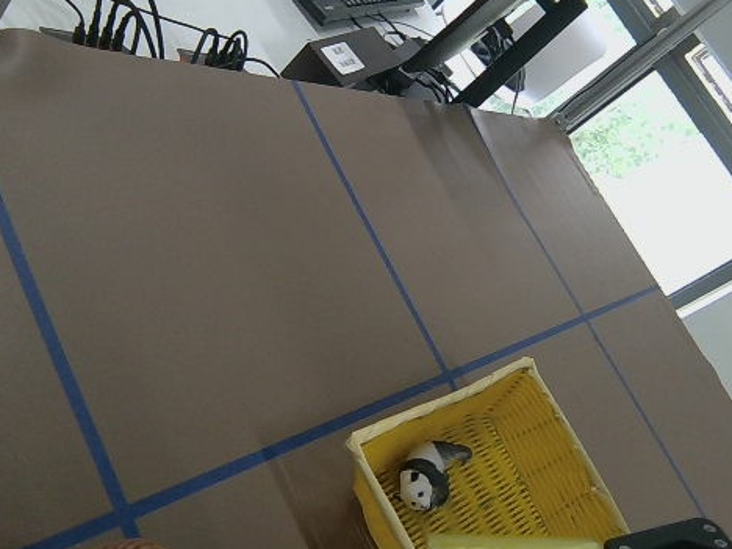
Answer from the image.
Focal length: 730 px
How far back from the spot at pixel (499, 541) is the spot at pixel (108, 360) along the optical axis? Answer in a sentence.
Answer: The distance from the camera to the spot at pixel (108, 360) exceeds that to the spot at pixel (499, 541) by 0.254 metres.
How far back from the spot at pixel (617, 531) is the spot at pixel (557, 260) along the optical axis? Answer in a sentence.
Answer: The distance from the camera to the spot at pixel (557, 260) exceeds that to the spot at pixel (617, 531) by 0.415 metres.
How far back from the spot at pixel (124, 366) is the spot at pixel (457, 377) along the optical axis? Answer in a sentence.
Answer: The distance from the camera to the spot at pixel (457, 377) exceeds that to the spot at pixel (124, 366) by 0.269 metres.
